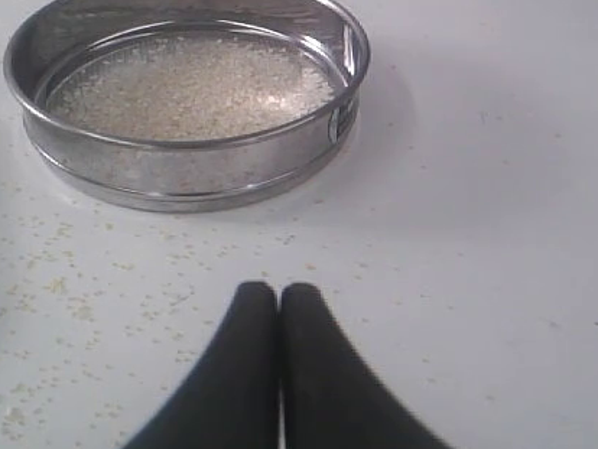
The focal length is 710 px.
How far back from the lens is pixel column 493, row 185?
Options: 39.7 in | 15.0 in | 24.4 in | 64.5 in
15.0 in
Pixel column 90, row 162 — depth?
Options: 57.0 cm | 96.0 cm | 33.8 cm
33.8 cm
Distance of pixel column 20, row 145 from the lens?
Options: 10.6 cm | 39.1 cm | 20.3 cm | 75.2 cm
39.1 cm
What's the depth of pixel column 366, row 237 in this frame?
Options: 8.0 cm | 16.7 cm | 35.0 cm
35.0 cm
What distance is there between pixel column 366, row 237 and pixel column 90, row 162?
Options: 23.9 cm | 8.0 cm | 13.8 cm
13.8 cm
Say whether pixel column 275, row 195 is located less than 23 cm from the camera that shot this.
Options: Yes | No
No
